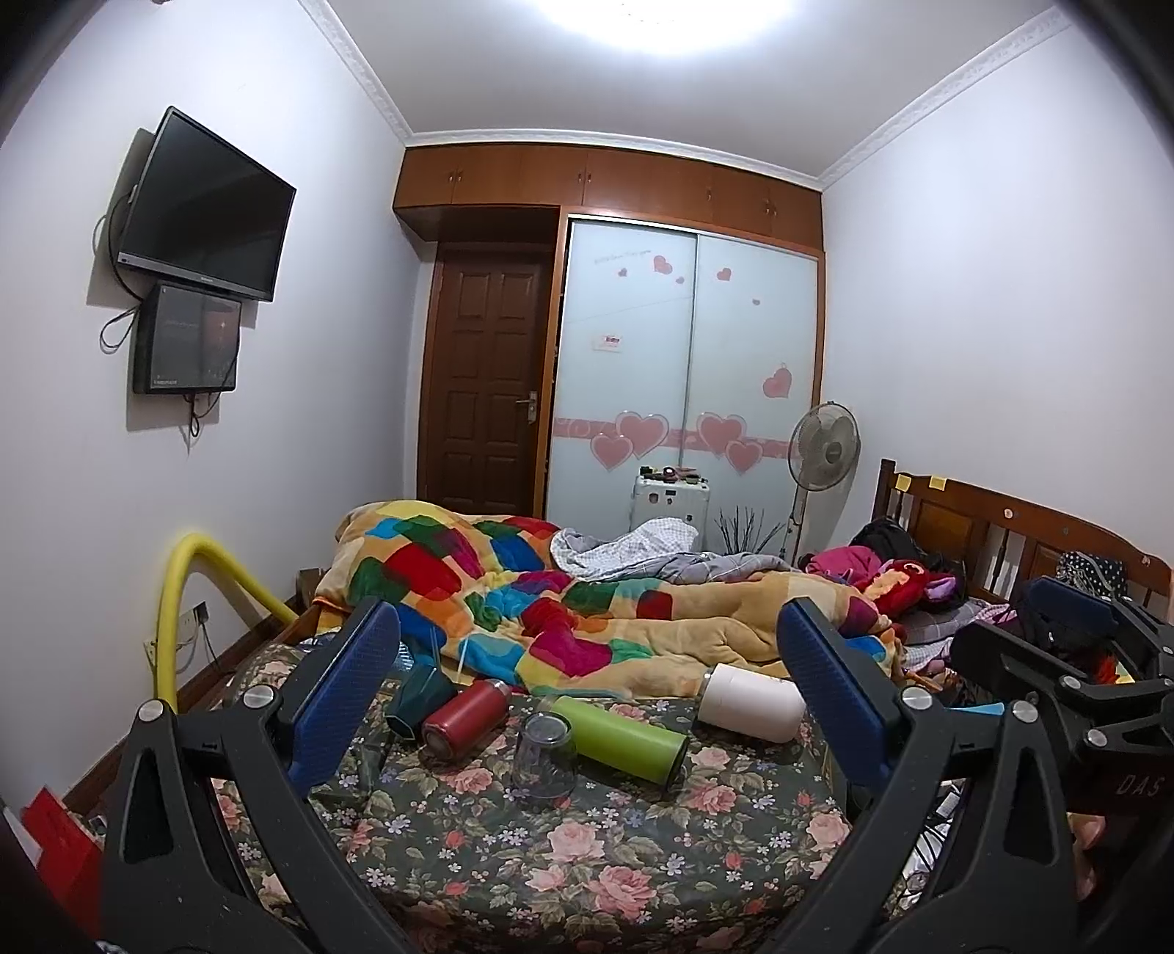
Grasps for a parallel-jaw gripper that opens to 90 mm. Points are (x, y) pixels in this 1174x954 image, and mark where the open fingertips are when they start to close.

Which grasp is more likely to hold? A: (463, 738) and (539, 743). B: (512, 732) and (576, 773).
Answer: B

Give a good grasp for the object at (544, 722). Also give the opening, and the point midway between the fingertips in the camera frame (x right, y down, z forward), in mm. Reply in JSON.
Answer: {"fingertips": [[506, 749], [585, 753]], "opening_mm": 83, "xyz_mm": [-45, 293, 409]}

